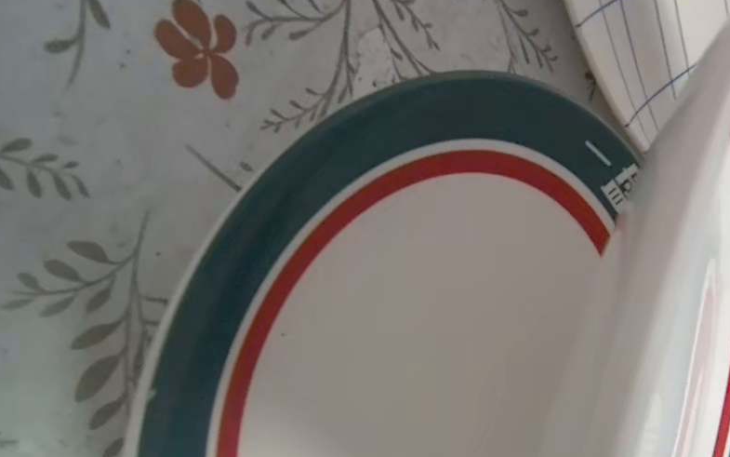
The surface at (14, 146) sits 14.1 cm from the camera.
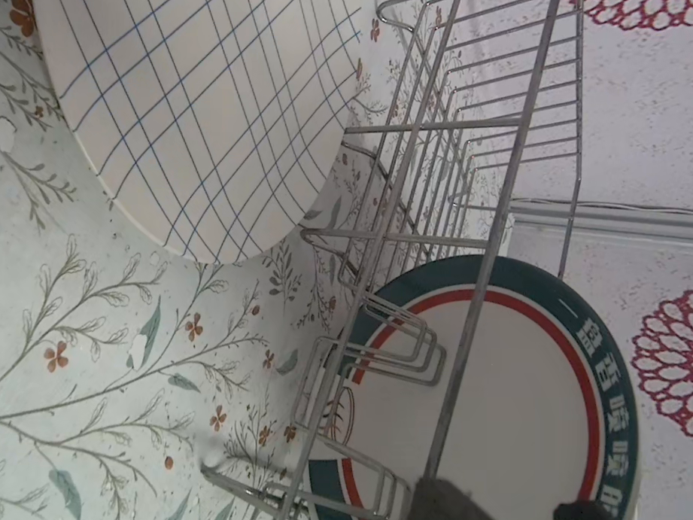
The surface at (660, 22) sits 62.8 cm from the camera.
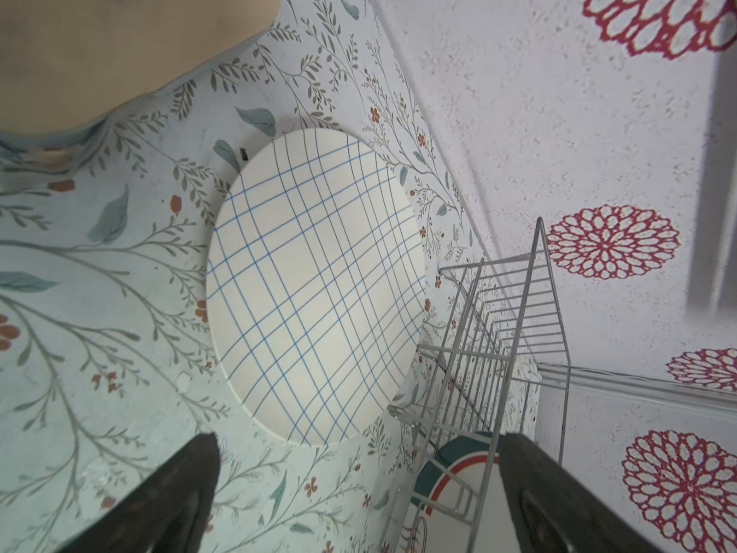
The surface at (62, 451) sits 14.5 cm from the camera.
